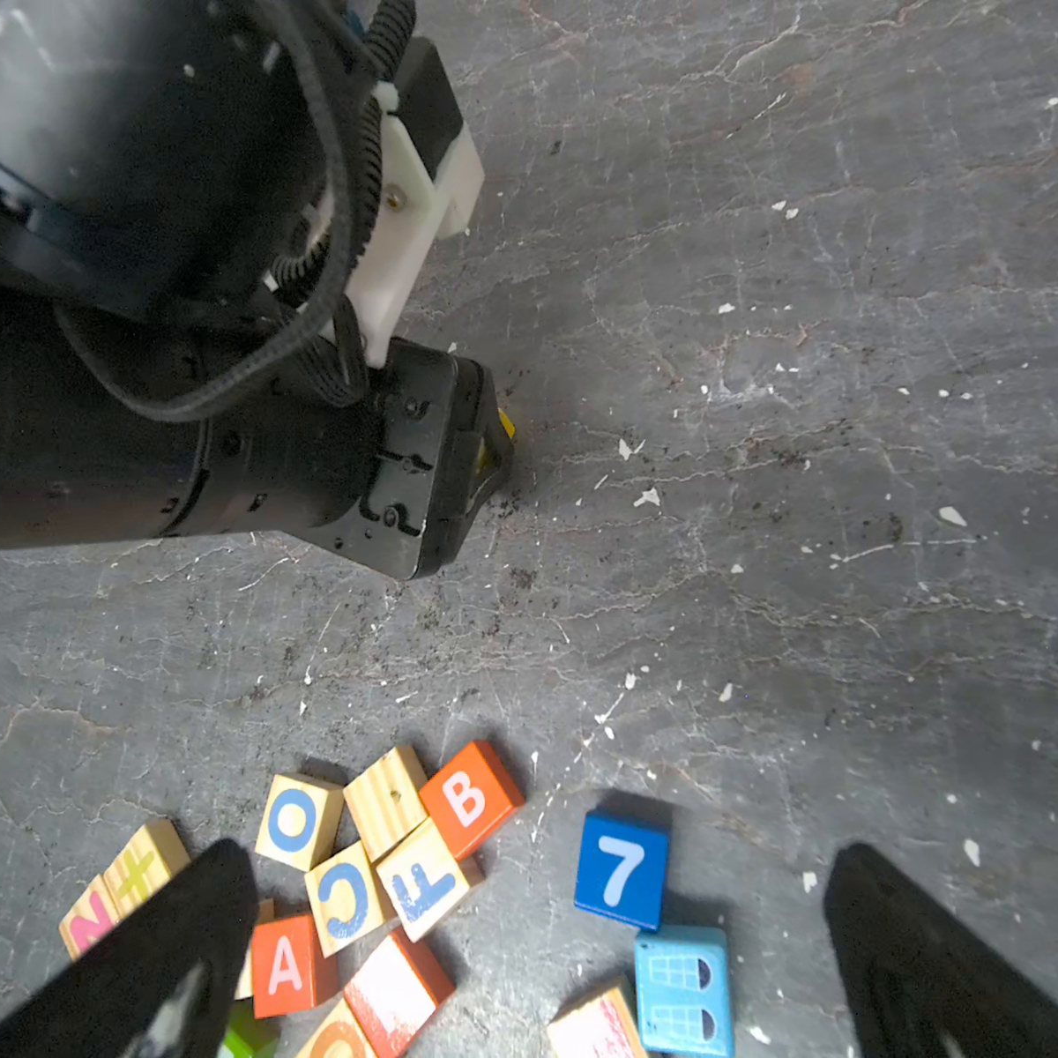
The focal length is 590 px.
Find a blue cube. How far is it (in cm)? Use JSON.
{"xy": [682, 994], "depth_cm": 18.6}
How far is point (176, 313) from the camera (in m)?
0.098
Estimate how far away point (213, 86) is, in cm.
8.1
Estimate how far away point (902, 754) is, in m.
0.202
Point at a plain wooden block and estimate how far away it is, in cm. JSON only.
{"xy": [383, 795], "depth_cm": 24.0}
